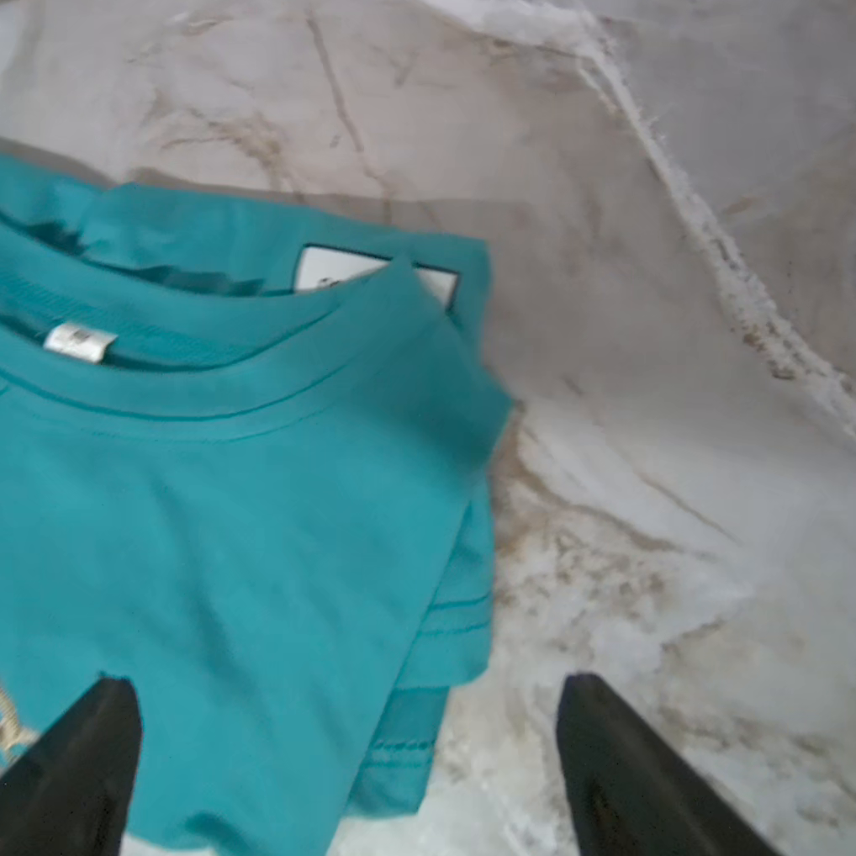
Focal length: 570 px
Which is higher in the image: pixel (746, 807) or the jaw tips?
the jaw tips
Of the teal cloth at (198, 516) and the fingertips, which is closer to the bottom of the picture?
the fingertips
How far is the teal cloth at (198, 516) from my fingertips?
9 cm
